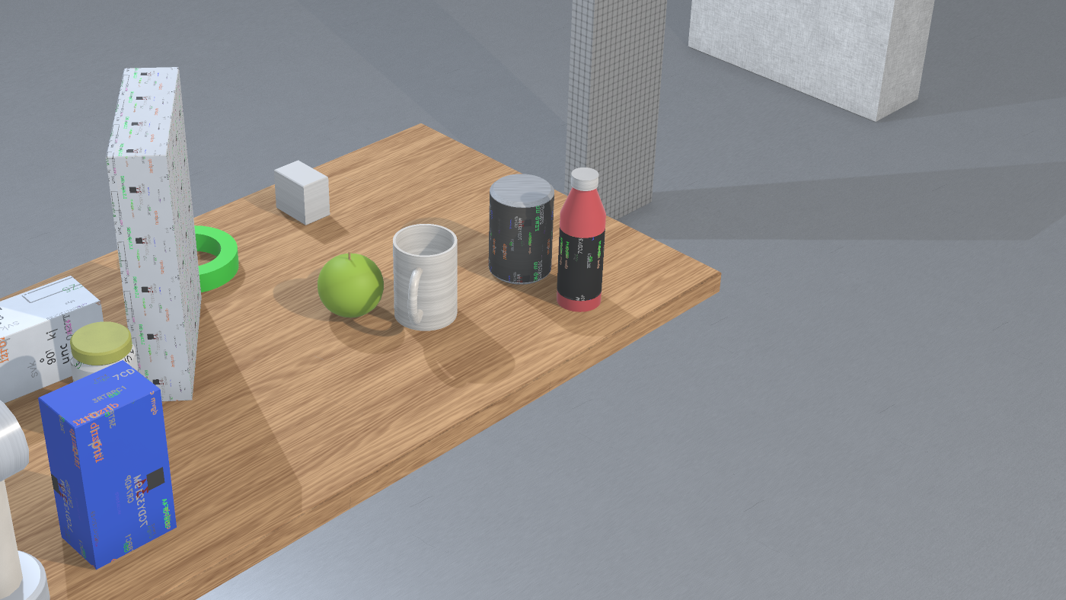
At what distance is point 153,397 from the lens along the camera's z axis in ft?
4.767

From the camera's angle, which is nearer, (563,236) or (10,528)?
(10,528)

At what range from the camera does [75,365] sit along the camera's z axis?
159.4cm

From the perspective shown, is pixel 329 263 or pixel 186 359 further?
pixel 329 263

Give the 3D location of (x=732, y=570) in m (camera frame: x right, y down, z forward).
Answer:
(0.294, 0.398, 2.423)

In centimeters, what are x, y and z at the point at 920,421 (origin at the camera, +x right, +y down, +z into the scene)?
(64.4, 20.2, 274.1)

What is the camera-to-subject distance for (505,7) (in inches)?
163.15

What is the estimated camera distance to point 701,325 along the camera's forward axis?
2964 millimetres

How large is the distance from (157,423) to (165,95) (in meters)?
0.369

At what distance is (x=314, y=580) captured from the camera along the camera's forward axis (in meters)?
2.381

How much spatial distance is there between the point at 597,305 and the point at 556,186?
152.3 centimetres

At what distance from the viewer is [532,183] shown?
1890mm

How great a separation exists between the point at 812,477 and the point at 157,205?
1.356 metres

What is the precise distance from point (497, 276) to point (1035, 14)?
2731 millimetres

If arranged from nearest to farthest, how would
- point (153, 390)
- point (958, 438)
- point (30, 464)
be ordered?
point (153, 390) < point (30, 464) < point (958, 438)

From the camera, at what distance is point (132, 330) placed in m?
1.653

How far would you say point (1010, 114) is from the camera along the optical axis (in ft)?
12.191
